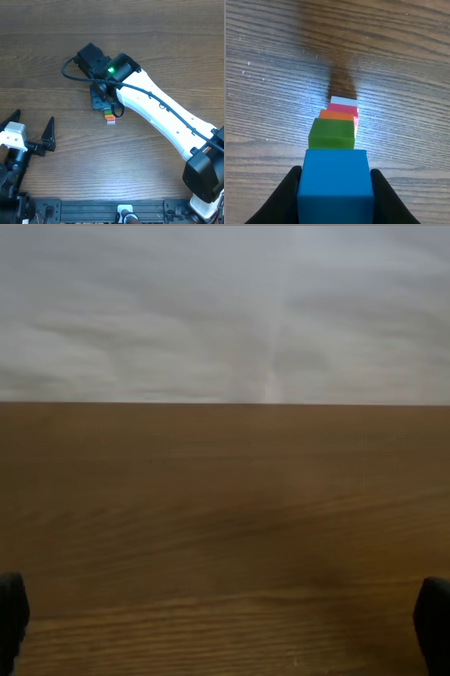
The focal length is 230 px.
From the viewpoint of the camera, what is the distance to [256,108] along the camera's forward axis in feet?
0.758

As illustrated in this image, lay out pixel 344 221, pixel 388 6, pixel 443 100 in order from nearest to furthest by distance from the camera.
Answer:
pixel 344 221, pixel 388 6, pixel 443 100

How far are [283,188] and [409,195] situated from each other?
22.2cm

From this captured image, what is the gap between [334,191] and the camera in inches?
3.10

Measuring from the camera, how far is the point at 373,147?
24.2 centimetres

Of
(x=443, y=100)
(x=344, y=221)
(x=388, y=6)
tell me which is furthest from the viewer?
(x=443, y=100)

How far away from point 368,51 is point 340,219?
171 millimetres

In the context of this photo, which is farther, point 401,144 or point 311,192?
point 401,144

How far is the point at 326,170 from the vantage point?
0.088 m

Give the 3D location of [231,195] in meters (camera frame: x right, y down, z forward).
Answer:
(-0.125, 0.098, 0.267)

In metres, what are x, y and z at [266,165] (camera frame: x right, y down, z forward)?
(-0.078, 0.059, 0.252)

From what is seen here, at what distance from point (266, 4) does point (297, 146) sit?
0.458 ft

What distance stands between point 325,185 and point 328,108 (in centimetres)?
11.4

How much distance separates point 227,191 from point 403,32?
25.5 cm

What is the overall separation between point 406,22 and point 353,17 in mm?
47

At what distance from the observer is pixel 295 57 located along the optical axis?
0.703ft

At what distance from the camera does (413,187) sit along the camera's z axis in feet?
0.842

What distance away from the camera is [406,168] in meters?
0.249

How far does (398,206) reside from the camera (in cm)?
6.8

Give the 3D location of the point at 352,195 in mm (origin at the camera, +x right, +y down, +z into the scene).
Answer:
(5, 28, 77)

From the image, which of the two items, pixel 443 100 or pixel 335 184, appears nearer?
pixel 335 184

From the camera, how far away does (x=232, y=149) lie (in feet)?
0.809

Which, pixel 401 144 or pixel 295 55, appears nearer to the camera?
pixel 295 55
